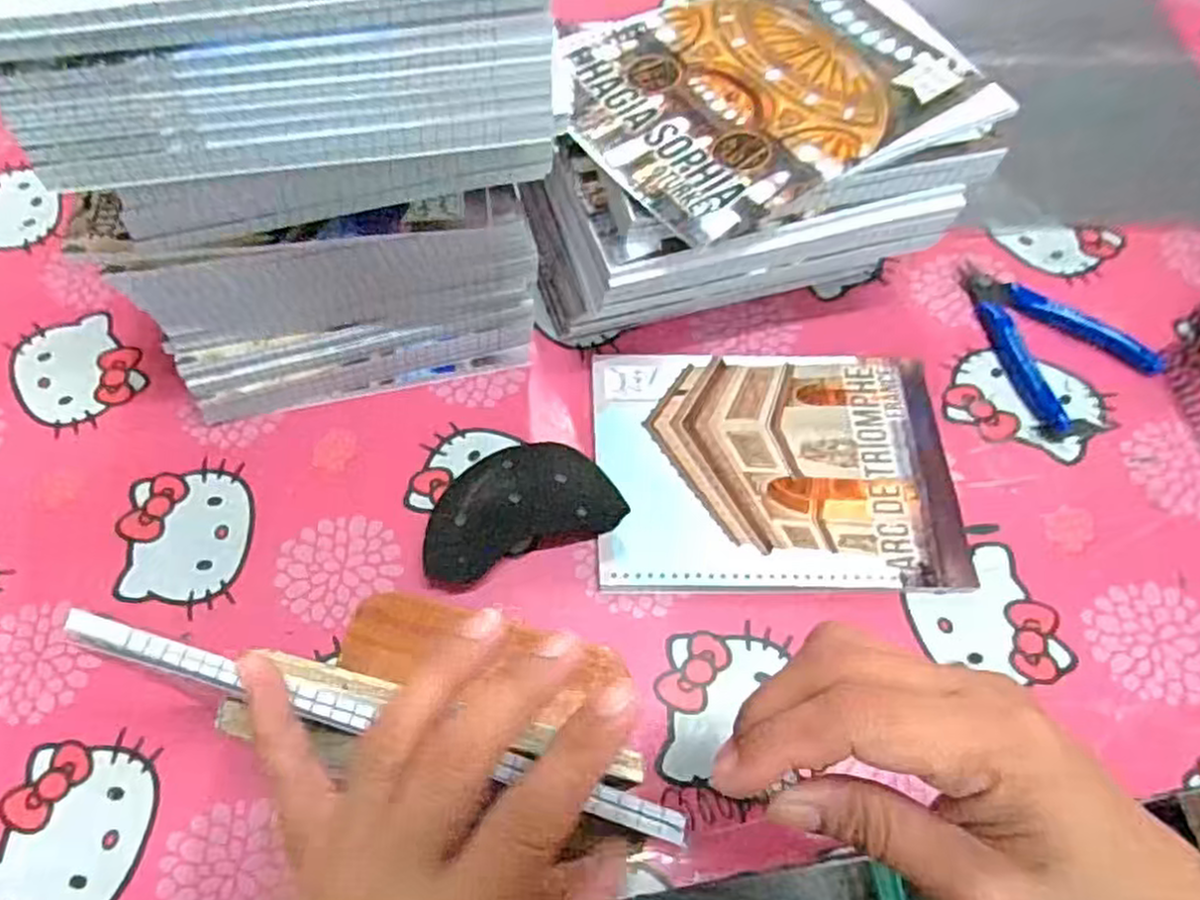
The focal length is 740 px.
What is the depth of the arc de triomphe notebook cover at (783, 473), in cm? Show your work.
Edges: (596, 461), (947, 461)
Physical size parallel to the image plane ≈ 19.9 cm
Size in the image = 947 − 596 = 351 px
Distance = focal length × physical size / size in the image = 740 × 19.9 / 351 = 42.0 cm
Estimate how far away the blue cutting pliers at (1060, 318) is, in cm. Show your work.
Edges: (963, 268), (1070, 432)
Physical size parallel to the image plane ≈ 12.1 cm
Size in the image = √((1070 − 963)² + (432 − 268)²) = 196 px
Distance = focal length × physical size / size in the image = 740 × 12.1 / 196 = 45.7 cm
